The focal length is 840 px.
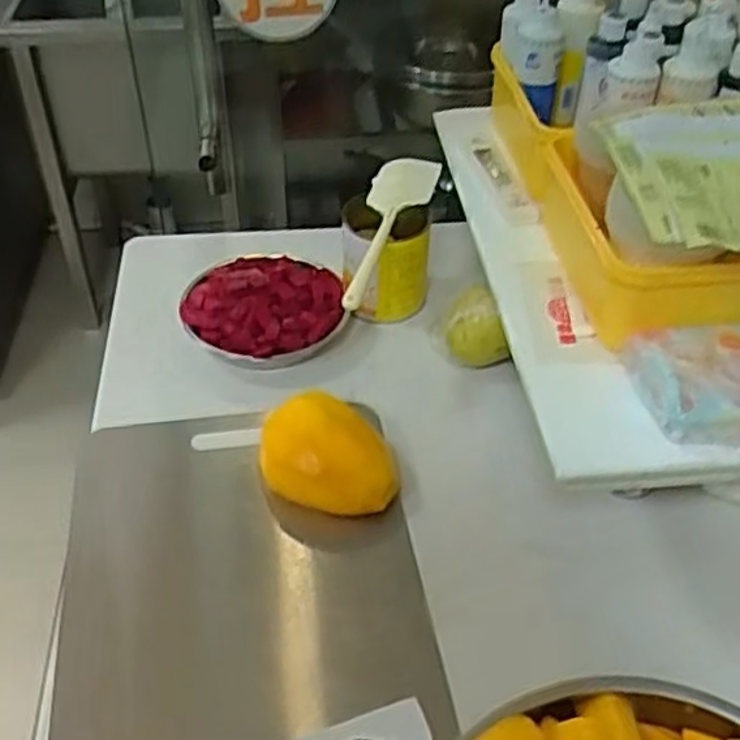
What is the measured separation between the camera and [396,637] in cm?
68.5

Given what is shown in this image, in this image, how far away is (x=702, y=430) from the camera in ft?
2.00

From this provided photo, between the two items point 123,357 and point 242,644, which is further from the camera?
point 123,357

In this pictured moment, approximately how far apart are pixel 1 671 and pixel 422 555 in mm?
1314

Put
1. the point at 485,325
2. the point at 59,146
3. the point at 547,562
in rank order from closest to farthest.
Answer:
the point at 547,562 → the point at 485,325 → the point at 59,146

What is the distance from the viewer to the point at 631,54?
2.691 feet

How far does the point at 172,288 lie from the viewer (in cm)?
95.5

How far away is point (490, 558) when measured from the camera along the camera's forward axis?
0.73 metres

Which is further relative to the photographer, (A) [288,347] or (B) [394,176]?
(B) [394,176]

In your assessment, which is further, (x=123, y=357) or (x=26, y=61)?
(x=26, y=61)

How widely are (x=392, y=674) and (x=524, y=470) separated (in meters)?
0.23

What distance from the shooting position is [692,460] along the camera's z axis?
0.61 metres

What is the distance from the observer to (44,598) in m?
1.76

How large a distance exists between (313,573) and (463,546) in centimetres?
13.5

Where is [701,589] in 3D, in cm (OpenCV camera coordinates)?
(27.8, 18.4, 71.0)

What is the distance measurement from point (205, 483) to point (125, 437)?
0.11 m

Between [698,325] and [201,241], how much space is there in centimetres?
64.3

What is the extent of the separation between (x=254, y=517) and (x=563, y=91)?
572 millimetres

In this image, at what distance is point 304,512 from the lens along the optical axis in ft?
2.50

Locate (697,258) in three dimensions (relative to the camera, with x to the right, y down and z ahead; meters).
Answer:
(0.249, -0.085, 0.643)

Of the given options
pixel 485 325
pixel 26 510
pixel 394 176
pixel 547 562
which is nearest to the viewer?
pixel 547 562

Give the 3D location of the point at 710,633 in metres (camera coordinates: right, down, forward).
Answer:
(0.277, 0.214, 0.687)

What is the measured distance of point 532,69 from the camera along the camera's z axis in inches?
35.05
